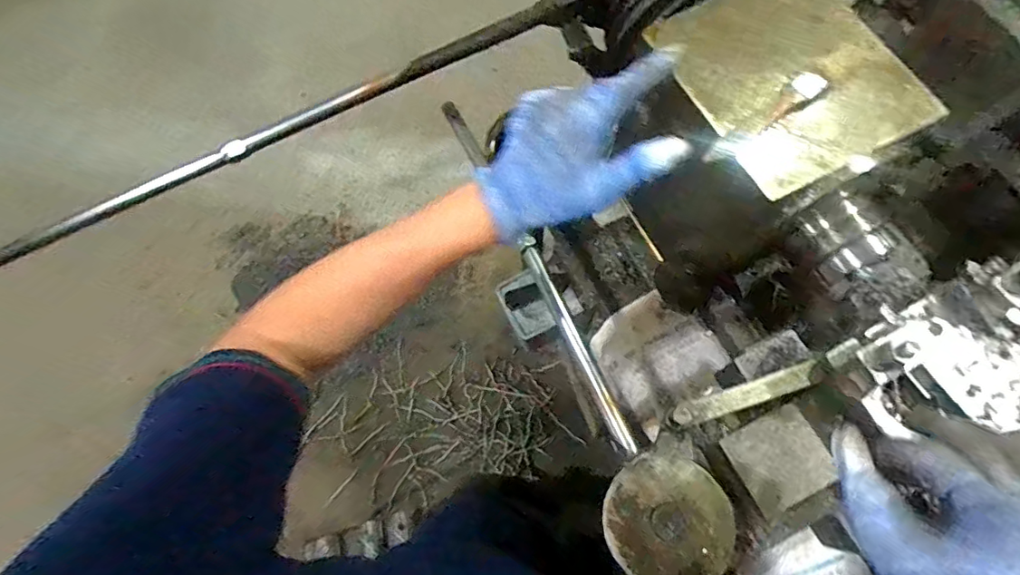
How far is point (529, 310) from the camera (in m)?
0.71
